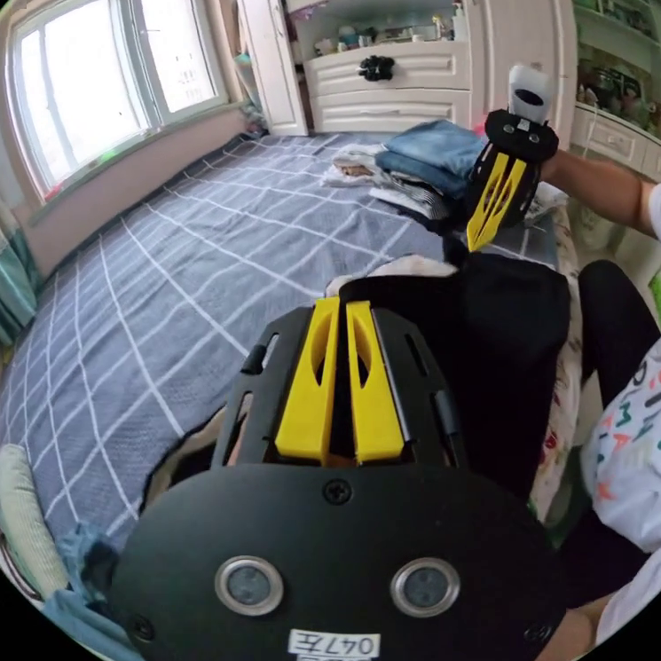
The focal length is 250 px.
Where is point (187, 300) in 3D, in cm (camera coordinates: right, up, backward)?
(-39.0, 7.3, -61.6)

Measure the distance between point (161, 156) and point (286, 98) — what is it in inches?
38.69

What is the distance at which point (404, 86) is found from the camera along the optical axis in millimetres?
871

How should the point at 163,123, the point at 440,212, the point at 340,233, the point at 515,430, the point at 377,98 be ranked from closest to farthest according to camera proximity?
the point at 515,430, the point at 440,212, the point at 340,233, the point at 377,98, the point at 163,123

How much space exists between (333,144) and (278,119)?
62.4 centimetres

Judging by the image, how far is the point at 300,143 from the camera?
54.94 inches

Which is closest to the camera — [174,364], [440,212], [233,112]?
[174,364]

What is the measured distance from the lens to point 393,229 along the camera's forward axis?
0.675m

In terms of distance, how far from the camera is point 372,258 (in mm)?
612

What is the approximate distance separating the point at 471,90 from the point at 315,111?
1.033 meters

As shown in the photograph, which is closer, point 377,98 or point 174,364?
point 174,364

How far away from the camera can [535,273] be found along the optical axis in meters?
0.462

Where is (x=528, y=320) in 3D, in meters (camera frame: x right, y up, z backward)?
(0.393, 0.008, -0.404)

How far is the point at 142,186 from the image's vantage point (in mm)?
1261

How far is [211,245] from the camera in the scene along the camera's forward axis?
0.783 m

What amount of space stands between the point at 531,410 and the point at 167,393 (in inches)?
26.10

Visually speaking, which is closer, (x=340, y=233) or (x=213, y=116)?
(x=340, y=233)

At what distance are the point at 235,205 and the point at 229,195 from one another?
6.47 inches

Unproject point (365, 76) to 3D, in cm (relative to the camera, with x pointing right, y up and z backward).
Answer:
(17.4, 135.4, -88.7)

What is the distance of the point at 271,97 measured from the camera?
1290 mm

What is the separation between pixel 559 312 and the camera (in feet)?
1.270

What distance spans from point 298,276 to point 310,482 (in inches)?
23.34

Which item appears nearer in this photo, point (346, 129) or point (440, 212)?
point (440, 212)
